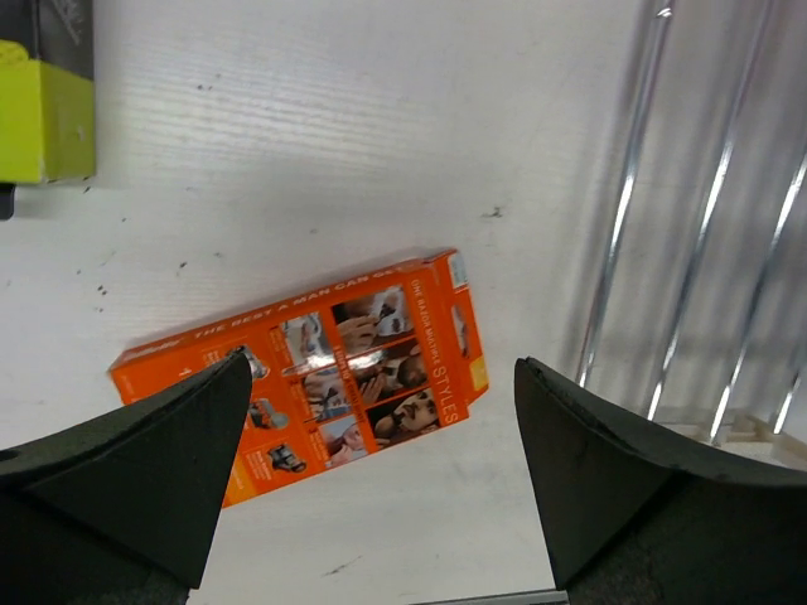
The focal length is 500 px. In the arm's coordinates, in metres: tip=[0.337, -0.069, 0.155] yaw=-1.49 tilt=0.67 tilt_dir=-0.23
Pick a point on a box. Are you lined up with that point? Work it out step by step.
Box: at (368, 362)
Spot straight below the gripper: (340, 282)
Offset right in the image ~ 0.014 m
Offset up in the image ~ -0.043 m
Image right, in the arm's axes = (cos(yaw), sin(yaw)) = (cos(-1.49), sin(-1.49)) = (0.081, -0.997)
Image up, in the arm's axes = (-sin(yaw), cos(yaw)) = (0.997, 0.081)
Move = offset right * image right + offset up * image up = 0.014 * (0.081, -0.997) + (-0.043) * (0.997, 0.081) = (-0.042, -0.017) m
Goal = tip + move = (0.337, -0.069) + (-0.042, -0.017) = (0.295, -0.086) m
Distance to move = sqrt((-0.042)**2 + (-0.017)**2) = 0.045 m
Lined up (within 0.02 m)? 0.045 >= 0.02, so no
